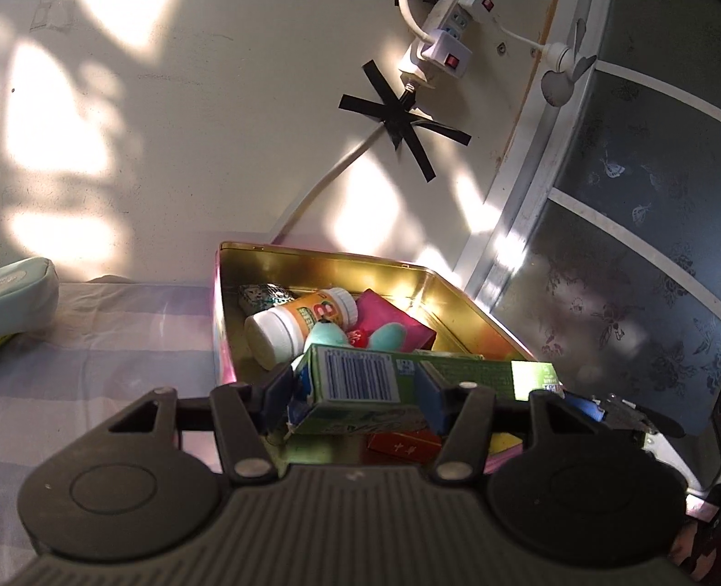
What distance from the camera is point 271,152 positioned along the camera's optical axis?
353mm

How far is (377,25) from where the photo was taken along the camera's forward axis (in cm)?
31.4

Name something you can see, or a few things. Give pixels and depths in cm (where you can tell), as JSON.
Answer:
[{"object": "open gold-lined tin", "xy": [316, 266], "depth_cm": 42.2}, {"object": "teal plush toy", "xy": [330, 337]}, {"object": "checked bedsheet", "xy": [110, 344], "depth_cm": 24.5}, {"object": "pink packet", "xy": [380, 310], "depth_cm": 37.5}, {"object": "white-capped bottle", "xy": [293, 324], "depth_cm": 28.5}]

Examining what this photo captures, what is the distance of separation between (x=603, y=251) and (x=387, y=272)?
36.3 centimetres

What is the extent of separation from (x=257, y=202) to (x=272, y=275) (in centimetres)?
9.0

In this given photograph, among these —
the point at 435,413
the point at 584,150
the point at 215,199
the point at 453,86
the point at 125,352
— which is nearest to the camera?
the point at 435,413

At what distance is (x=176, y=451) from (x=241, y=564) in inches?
1.32

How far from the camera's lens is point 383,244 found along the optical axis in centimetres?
52.0

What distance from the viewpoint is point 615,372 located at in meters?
0.430

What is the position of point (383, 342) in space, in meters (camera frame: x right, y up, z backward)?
(0.019, -0.041, -0.281)

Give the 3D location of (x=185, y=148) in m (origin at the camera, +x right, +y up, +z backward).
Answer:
(-0.182, 0.151, -0.299)

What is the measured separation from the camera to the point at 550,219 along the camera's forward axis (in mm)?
533

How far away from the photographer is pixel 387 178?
453 millimetres

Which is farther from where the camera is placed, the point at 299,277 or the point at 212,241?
the point at 299,277

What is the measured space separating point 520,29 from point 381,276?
49.3cm

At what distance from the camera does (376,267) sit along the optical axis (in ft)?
1.504

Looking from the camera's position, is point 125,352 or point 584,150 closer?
point 125,352

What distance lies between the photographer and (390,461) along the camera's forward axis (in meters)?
0.249
